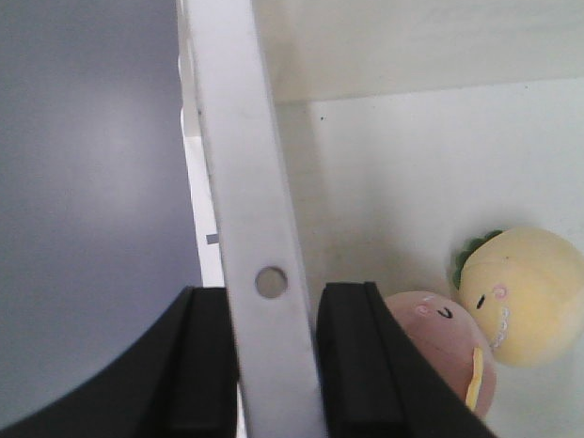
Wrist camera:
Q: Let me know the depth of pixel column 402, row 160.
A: 348 millimeters
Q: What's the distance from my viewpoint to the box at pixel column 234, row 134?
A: 95 millimeters
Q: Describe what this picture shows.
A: Black gripper fingers are around a long white bar with a round hole, beside a white surface or container holding a pale yellow and a pink rounded object, with a plain grey-purple area to the left.
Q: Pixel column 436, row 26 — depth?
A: 252 millimeters
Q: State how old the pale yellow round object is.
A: Its age can't be told from the photo.
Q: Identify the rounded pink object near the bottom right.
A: It looks like a toy, possibly a plush or a piece of pretend food.
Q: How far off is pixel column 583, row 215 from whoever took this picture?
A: 355 millimeters
